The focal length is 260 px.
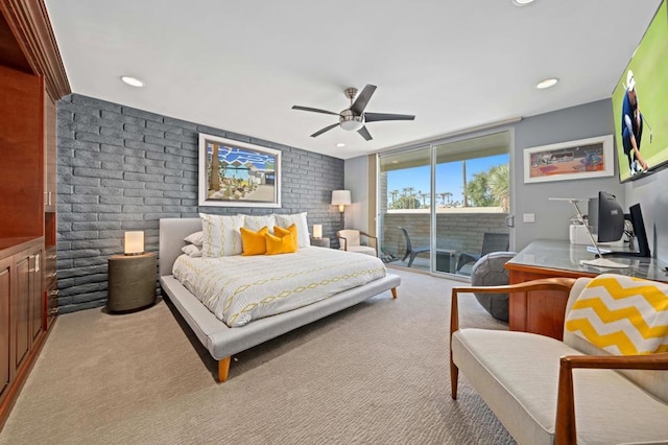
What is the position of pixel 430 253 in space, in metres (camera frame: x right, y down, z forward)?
(1.75, 0.56, 4.64)

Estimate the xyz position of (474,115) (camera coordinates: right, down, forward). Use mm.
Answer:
(1892, -1442, 3441)

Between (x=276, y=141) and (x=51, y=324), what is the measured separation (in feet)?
12.0

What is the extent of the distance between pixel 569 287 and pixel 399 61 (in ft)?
6.87

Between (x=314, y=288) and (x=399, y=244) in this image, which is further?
(x=399, y=244)

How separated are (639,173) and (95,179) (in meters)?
5.25

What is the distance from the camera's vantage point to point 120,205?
3.12m

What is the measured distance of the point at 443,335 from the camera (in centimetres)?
234

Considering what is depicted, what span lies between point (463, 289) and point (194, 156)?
12.5 feet

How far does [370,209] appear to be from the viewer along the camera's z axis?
219 inches

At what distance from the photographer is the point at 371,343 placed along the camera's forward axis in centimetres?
223

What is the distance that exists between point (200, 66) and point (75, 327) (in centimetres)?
276

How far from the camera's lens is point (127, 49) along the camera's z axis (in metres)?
2.09

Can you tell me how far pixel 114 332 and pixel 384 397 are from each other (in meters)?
2.50

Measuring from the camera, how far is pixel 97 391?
161cm

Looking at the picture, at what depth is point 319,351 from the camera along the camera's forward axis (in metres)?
2.09

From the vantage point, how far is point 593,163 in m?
3.06

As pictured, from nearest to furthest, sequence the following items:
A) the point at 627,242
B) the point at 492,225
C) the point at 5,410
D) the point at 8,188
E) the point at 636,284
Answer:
the point at 636,284, the point at 5,410, the point at 8,188, the point at 627,242, the point at 492,225

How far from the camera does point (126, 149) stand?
314cm

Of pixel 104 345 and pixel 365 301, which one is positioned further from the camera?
pixel 365 301

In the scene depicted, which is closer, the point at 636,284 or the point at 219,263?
the point at 636,284

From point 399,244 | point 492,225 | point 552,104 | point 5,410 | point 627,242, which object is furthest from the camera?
point 399,244

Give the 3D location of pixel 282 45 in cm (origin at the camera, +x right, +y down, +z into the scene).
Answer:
(-41, -142, 205)
